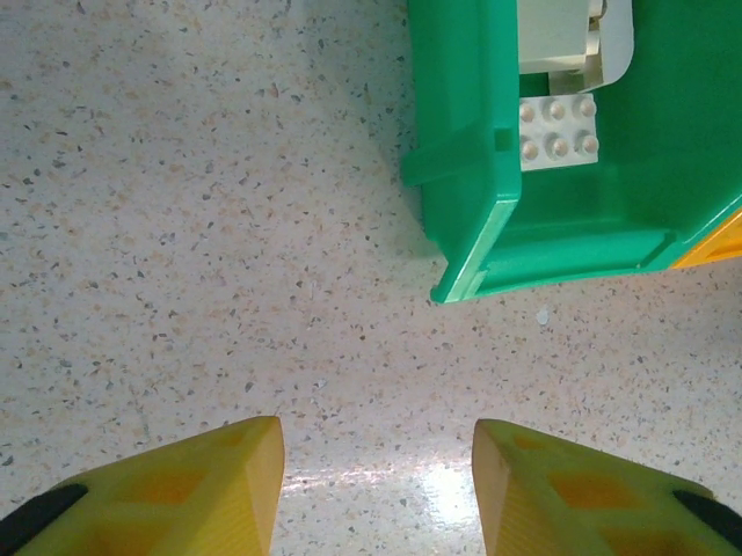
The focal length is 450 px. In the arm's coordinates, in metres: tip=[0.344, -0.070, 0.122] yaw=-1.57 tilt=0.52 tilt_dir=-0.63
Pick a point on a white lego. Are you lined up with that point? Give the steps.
White lego: at (559, 129)
Where the gripper would land: (297, 342)
Offset right in the picture ≈ 0.114 m
Offset up in the picture ≈ 0.094 m
Picture right, in the arm's axes = (cos(yaw), sin(yaw)) = (cos(-1.57), sin(-1.57)) = (0.001, -1.000)
Picture up, in the arm's axes = (-sin(yaw), cos(yaw)) = (1.000, 0.001)
Move = offset right * picture right + offset up * picture up = 0.114 * (0.001, -1.000) + 0.094 * (1.000, 0.001) = (0.094, -0.114) m
New position = tip + move = (0.344, -0.070) + (0.094, -0.114) = (0.438, -0.184) m
Length of the move = sqrt(0.094^2 + (-0.114)^2) = 0.148 m
Lined up (within 0.02 m)? 0.148 >= 0.02, so no
